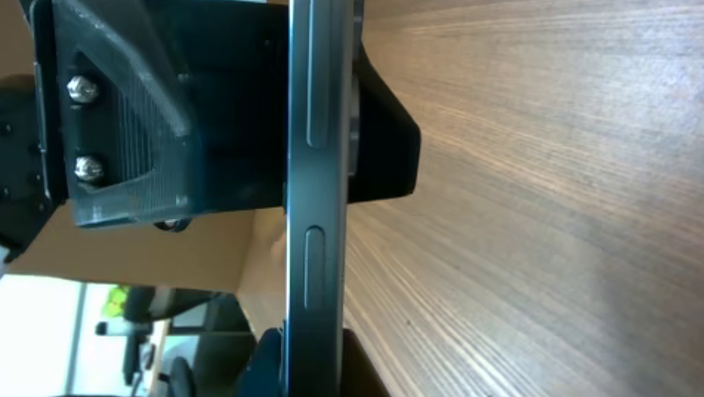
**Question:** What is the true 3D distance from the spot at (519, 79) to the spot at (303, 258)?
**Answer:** ~34.8 cm

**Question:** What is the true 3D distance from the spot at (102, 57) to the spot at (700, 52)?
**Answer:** ~30.3 cm

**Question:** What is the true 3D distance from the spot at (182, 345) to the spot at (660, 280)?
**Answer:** ~243.2 cm

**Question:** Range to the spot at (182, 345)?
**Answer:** ~237.7 cm

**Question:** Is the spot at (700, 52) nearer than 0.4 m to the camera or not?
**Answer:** Yes

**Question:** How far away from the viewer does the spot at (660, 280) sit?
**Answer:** ~28.0 cm

